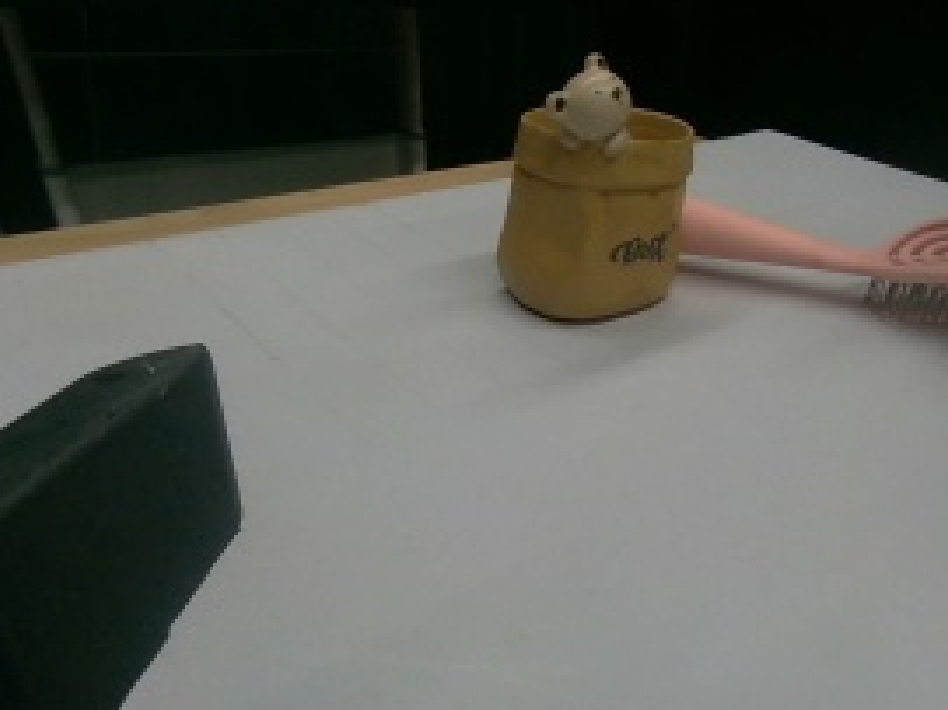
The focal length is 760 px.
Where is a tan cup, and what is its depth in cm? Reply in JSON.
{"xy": [592, 243], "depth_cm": 31.4}
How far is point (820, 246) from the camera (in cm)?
36.7
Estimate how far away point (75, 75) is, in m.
1.400
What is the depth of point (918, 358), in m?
0.332
